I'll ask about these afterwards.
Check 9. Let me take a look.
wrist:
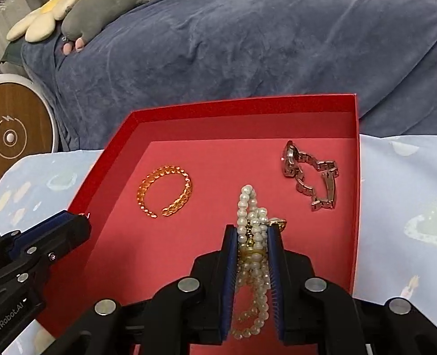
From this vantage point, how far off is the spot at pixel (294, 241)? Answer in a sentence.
The distance between the lens and the spot at pixel (294, 241) is 191 mm.
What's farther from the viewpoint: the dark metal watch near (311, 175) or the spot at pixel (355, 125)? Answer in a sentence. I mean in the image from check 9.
Comparing how far the dark metal watch near (311, 175) and the spot at pixel (355, 125) are from the camera, the farther is the dark metal watch near (311, 175).
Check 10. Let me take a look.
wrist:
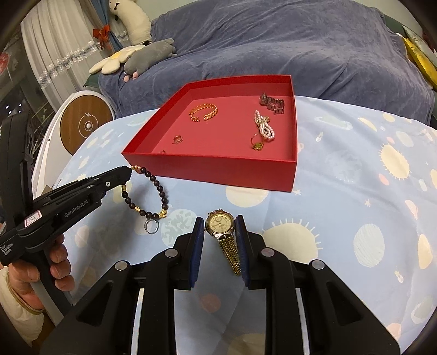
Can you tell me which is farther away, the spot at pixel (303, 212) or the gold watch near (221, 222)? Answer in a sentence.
Of the spot at pixel (303, 212) and the gold watch near (221, 222), the more distant from the viewpoint is the spot at pixel (303, 212).
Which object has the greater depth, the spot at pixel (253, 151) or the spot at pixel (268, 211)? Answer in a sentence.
Comparing the spot at pixel (253, 151) with the spot at pixel (268, 211), the object at greater depth is the spot at pixel (253, 151).
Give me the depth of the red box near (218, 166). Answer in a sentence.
The red box near (218, 166) has a depth from the camera of 178 mm.
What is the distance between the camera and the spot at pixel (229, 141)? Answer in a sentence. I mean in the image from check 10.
The z-distance from the camera to the spot at pixel (229, 141) is 254 mm.
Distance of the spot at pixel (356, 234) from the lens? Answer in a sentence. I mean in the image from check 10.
Measured from the camera, the spot at pixel (356, 234) is 123 mm away.
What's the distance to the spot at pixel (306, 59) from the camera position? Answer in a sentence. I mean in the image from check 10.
In camera coordinates, the spot at pixel (306, 59) has a depth of 523 mm.
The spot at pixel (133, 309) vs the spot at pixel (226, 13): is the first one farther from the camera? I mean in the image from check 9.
nope
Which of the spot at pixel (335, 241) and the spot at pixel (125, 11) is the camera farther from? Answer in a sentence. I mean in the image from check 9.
Checking the spot at pixel (335, 241) against the spot at pixel (125, 11), the farther from the camera turns out to be the spot at pixel (125, 11).
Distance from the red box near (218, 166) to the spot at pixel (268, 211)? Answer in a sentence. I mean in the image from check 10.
The spot at pixel (268, 211) and the red box near (218, 166) are 71 mm apart.
